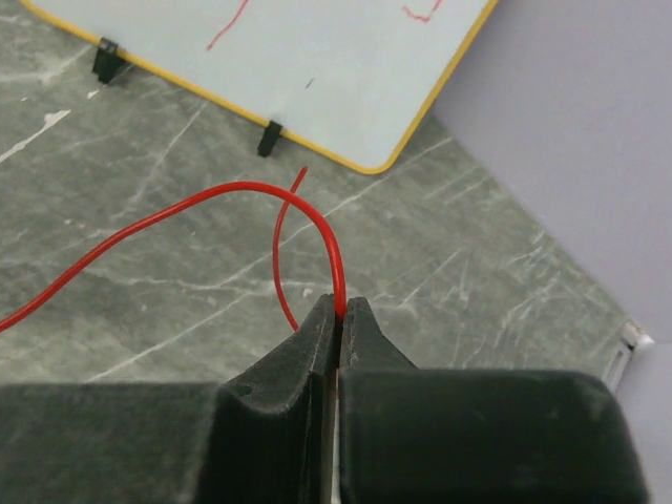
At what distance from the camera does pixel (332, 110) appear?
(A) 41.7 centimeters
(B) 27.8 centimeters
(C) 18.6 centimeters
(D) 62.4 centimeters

(A)

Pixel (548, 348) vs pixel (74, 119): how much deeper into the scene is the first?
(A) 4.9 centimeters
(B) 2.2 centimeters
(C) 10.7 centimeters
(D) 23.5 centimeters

(C)

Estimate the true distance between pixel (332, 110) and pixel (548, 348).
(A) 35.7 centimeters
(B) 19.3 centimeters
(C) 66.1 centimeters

(A)

